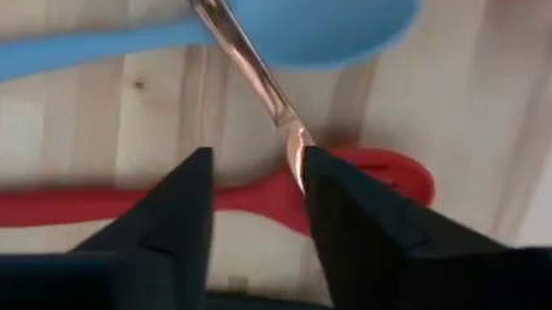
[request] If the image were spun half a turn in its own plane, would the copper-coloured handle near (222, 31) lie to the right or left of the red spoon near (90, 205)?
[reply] left
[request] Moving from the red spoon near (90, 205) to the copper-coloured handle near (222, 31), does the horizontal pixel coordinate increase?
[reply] yes
